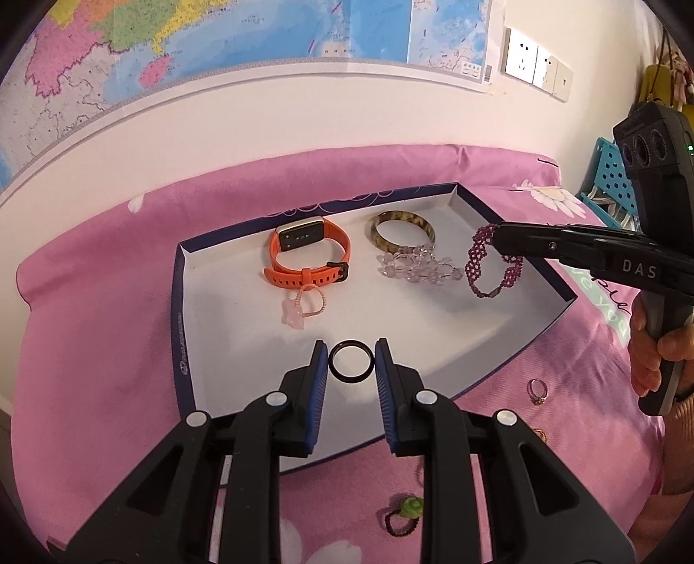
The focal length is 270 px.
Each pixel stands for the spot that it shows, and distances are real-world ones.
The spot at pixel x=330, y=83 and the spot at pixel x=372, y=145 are 99 millimeters apart.
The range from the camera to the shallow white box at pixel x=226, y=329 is 173 millimeters.
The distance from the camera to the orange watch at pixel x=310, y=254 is 226 millimeters.
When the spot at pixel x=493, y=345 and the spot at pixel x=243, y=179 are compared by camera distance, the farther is the spot at pixel x=243, y=179.
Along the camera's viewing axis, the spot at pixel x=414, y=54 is 228 millimeters out.
